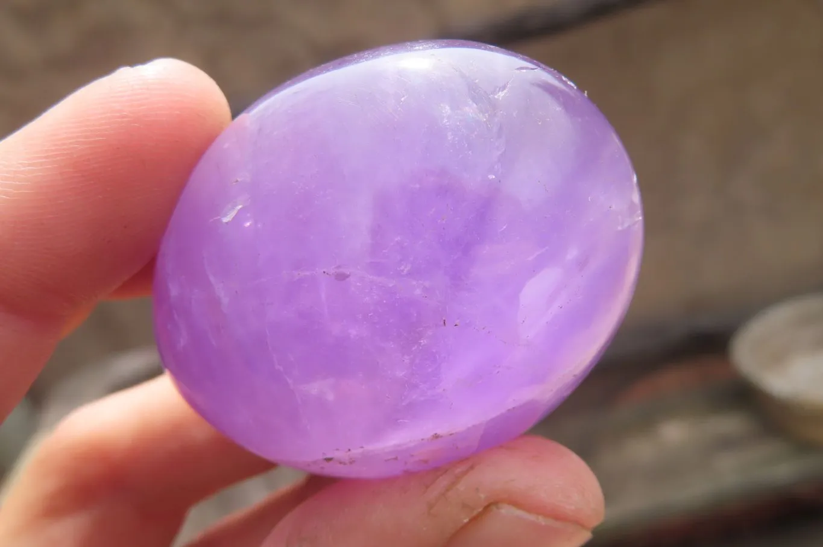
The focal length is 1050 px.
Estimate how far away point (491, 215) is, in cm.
10.4
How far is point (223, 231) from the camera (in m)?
0.107
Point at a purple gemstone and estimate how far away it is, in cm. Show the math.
Location: (398, 259)
Endpoints: (171, 371), (622, 150)
Apparent size = √((622 - 171)² + (371 - 150)²) = 502 px
True size ≈ 5.1 cm
Depth = focal length × true size / apparent size = 1050 × 5.1 / 502 = 10.7 cm
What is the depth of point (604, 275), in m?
0.110
